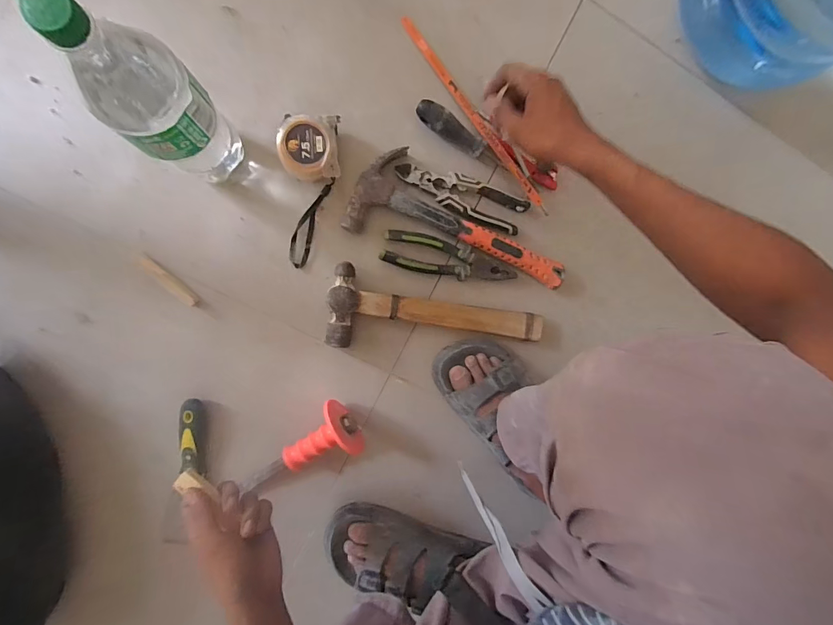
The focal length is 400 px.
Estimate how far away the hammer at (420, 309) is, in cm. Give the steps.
Edges: (329, 315), (541, 316)
Real span across the line of sight ≈ 29.0 cm
Span in pixels = sqrt((541 - 329)^2 + (316 - 315)^2) = 212 px
Distance from the camera = focal length * real span / span in pixels = 400 * 29.0 / 212 = 54.7 cm
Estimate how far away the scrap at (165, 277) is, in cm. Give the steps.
Edges: (138, 255), (198, 306)
Real span across the line of sight ≈ 9.9 cm
Span in pixels = sqrt((198 - 138)^2 + (306 - 255)^2) = 79 px
Distance from the camera = focal length * real span / span in pixels = 400 * 9.9 / 79 = 50.1 cm
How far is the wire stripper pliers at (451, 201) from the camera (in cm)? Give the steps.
Edges: (394, 172), (517, 227)
Real span across the line of sight ≈ 18.4 cm
Span in pixels = sqrt((517 - 394)^2 + (227 - 172)^2) = 135 px
Distance from the camera = focal length * real span / span in pixels = 400 * 18.4 / 135 = 54.5 cm
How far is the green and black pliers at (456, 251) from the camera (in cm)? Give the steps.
Edges: (386, 239), (515, 272)
Real span across the line of sight ≈ 18.4 cm
Span in pixels = sqrt((515 - 386)^2 + (272 - 239)^2) = 133 px
Distance from the camera = focal length * real span / span in pixels = 400 * 18.4 / 133 = 55.3 cm
